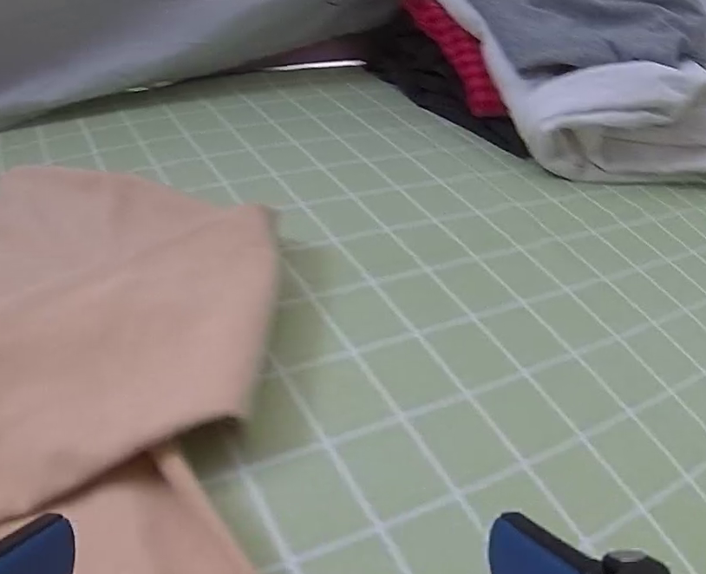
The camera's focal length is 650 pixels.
When point (590, 237) and point (651, 539) are compared by camera distance, the farther is point (590, 237).
When point (309, 463) and point (387, 316) are compared by camera distance, the farther is point (387, 316).
From where the picture was taken, point (306, 478) is about 25.7cm away.
In camera coordinates, point (656, 468) has a depth of 28.0cm.
The distance between the lens and point (648, 512) is 25.9cm.
The 3D distance between point (648, 512) and point (387, 316) comes to 16.9cm.
